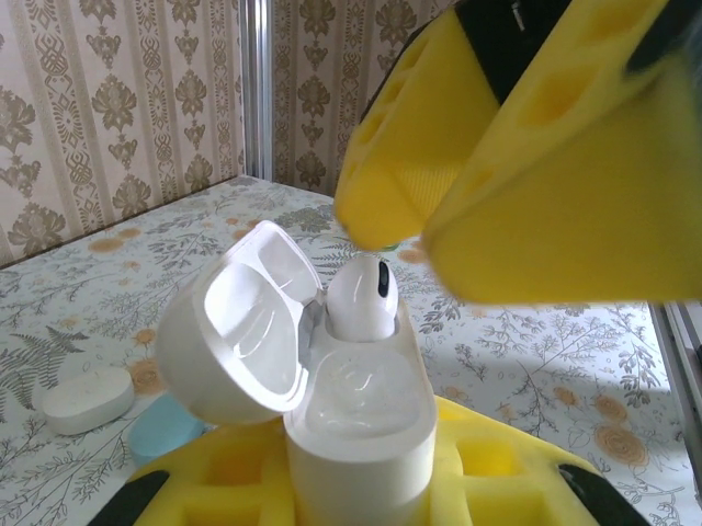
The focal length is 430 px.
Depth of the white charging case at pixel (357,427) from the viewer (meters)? About 0.056m.
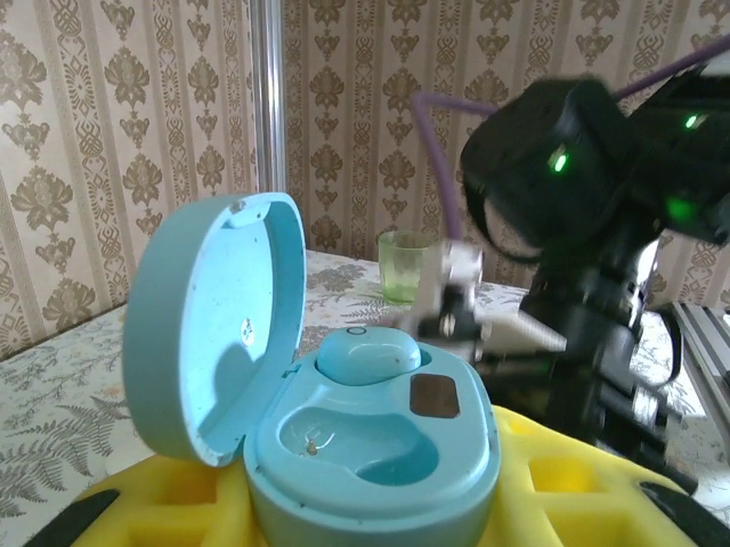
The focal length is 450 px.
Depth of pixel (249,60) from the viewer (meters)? About 0.791m.
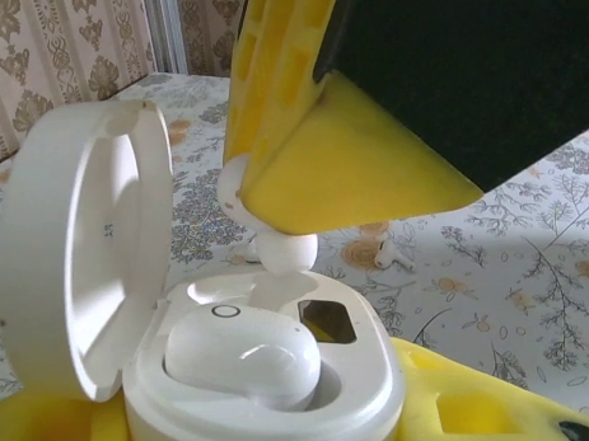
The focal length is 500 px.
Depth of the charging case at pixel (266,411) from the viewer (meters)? About 0.059m.
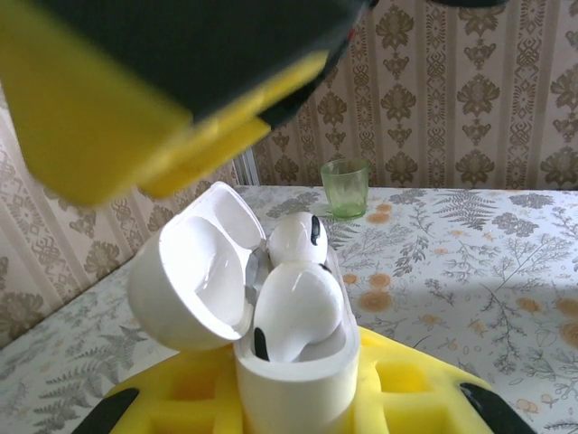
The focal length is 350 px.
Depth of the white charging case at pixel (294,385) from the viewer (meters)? About 0.050m.
